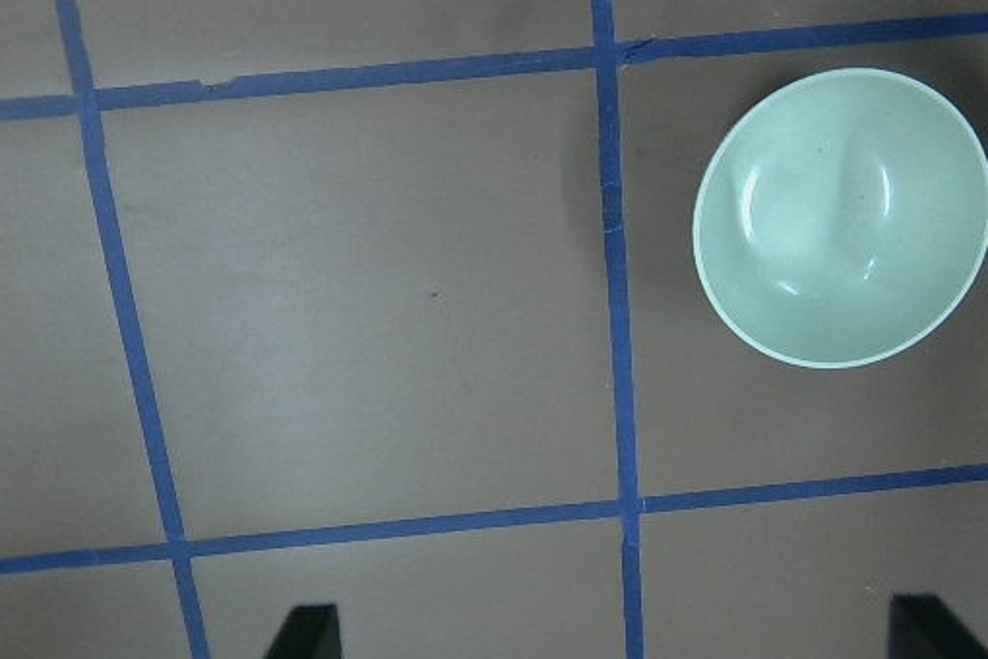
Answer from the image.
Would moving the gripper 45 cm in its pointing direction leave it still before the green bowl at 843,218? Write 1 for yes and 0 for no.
0
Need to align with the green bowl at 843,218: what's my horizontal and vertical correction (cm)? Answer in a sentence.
That's 13.7 cm to the right and 6.3 cm up.
